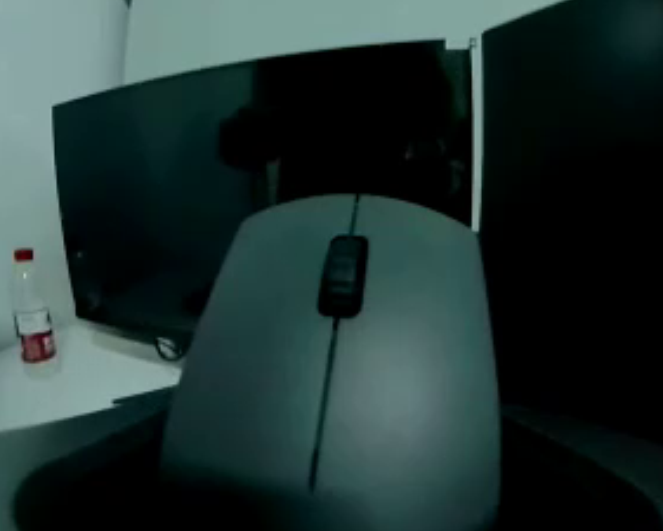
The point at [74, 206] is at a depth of 48.8 centimeters.
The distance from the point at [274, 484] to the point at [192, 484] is 1.9 centimeters.
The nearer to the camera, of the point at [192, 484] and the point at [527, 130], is the point at [192, 484].
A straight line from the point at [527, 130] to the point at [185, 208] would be 38.3 centimeters long.
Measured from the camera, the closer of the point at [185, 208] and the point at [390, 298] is the point at [390, 298].
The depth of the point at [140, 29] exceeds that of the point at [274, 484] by 67.3 centimeters.
